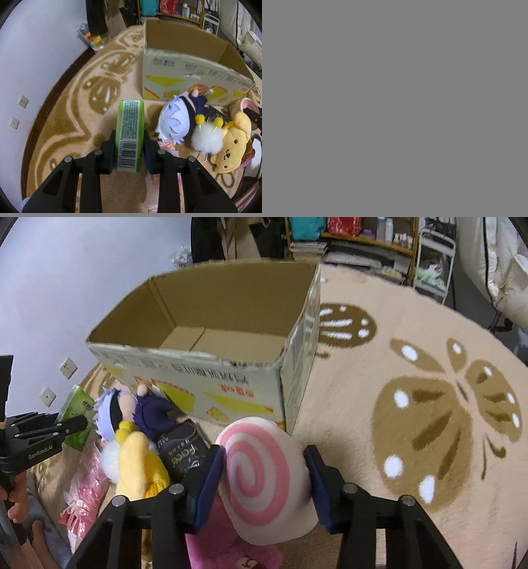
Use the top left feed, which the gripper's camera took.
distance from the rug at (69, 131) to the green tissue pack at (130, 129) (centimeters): 16.3
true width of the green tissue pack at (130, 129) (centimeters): 2.7
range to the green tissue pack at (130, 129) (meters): 0.097
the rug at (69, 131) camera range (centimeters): 18.6
